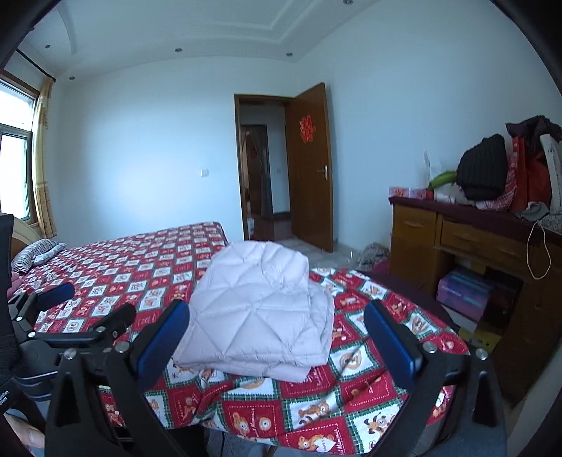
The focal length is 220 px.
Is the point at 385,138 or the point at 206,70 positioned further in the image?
the point at 206,70

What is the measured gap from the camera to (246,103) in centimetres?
223.9

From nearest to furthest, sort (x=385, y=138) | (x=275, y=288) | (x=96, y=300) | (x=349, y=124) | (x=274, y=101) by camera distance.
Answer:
(x=275, y=288), (x=96, y=300), (x=385, y=138), (x=349, y=124), (x=274, y=101)

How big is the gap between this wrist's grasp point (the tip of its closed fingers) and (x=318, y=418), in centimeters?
24.4

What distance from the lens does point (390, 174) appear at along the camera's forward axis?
137.2 cm

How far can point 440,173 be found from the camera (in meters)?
0.904

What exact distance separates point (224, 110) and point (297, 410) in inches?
99.72

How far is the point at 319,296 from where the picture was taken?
16.41 inches

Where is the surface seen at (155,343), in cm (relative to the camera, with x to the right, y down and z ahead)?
(-5.5, 4.9, 7.8)

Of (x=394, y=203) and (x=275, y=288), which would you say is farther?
(x=394, y=203)

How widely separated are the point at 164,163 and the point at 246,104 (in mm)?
1257

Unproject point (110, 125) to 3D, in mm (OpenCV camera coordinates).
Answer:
(-1818, -1228, 1582)

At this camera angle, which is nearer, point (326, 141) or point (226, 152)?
point (326, 141)

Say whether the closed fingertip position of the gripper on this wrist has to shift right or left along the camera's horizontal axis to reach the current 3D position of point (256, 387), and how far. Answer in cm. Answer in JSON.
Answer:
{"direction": "left", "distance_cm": 3.1}

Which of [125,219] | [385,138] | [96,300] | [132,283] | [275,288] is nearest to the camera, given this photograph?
[275,288]

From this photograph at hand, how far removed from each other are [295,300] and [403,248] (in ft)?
2.672

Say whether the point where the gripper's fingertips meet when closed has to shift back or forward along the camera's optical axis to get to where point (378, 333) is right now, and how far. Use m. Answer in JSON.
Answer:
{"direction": "back", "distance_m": 0.033}

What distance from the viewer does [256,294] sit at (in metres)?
0.378

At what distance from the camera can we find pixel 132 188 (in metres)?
1.872

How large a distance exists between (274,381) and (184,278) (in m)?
0.493

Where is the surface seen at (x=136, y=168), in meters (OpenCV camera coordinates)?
(-1.476, -0.727, 1.840)

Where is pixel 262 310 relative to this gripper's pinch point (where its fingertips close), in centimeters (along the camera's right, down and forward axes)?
(-2.2, 8.6, 20.7)

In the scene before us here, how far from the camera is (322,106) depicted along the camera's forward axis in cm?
177.3

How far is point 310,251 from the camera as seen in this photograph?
7.369 ft

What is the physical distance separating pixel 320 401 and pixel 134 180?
7.885 feet

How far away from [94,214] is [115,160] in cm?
65.1

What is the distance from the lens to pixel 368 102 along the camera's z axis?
1.354 meters
